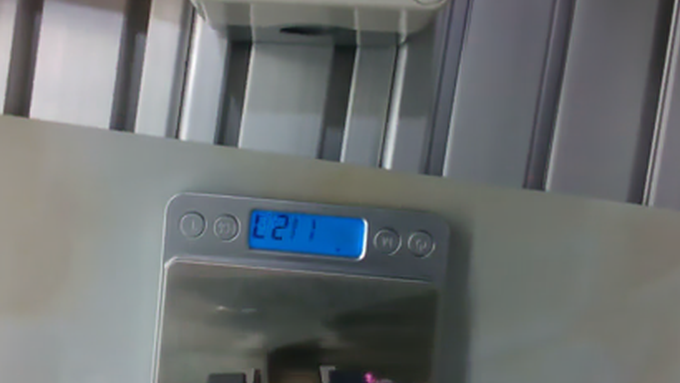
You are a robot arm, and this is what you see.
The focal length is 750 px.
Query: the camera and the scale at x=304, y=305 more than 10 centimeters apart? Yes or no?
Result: yes
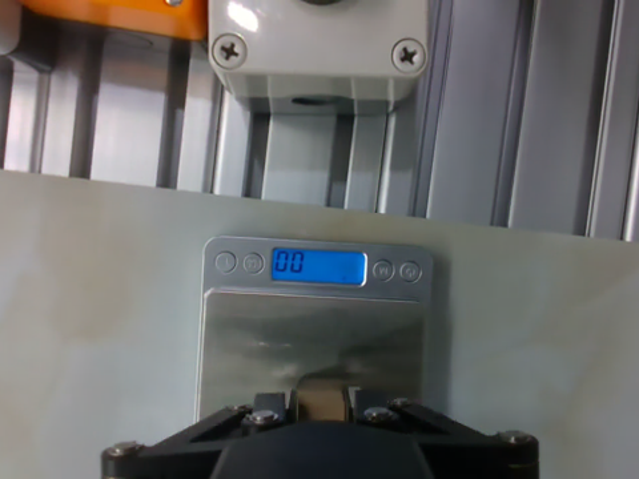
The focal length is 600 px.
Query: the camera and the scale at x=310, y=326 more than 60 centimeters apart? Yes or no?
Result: no
